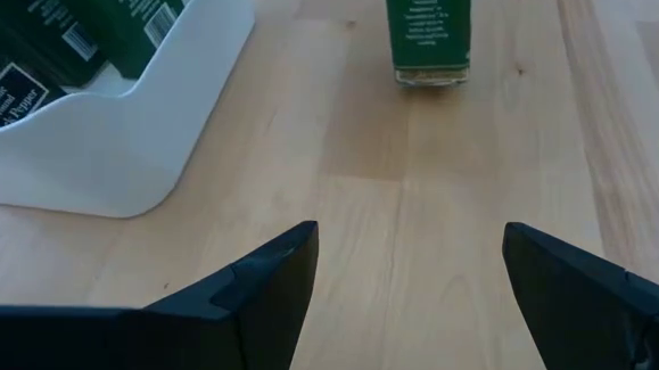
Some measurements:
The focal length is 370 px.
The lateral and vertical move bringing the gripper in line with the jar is 1.9 cm to the right and 6.4 cm up.
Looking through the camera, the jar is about 18.2 cm away.
